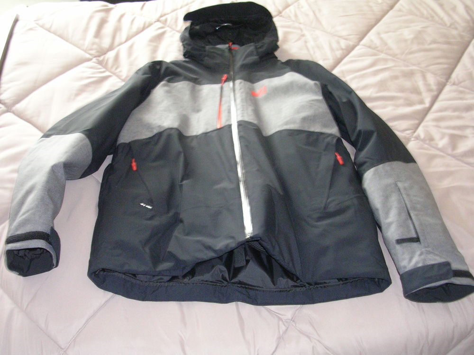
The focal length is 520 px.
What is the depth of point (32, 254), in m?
1.04
